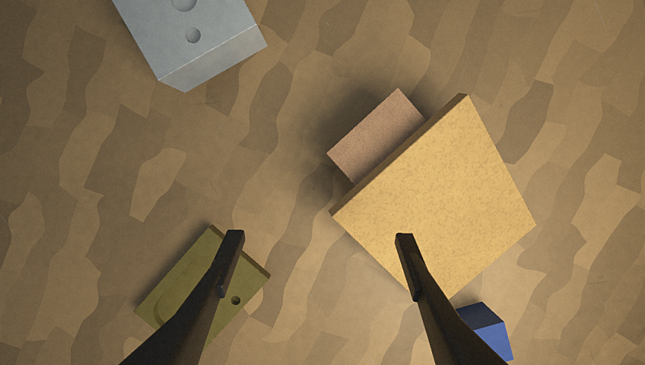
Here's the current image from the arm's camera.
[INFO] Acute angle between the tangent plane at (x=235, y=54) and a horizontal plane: 90°
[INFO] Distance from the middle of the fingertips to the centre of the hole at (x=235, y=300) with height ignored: 4.6 in
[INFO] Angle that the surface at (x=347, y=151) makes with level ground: 0°
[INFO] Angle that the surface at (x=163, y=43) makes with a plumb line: 90°
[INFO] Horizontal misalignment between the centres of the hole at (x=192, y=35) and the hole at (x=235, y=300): 8.7 in
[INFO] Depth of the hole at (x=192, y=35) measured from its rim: 0.3 in
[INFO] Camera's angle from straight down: 5°
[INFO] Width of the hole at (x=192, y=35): 0.4 in
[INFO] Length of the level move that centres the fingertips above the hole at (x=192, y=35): 6.4 in
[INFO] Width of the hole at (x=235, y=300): 0.4 in
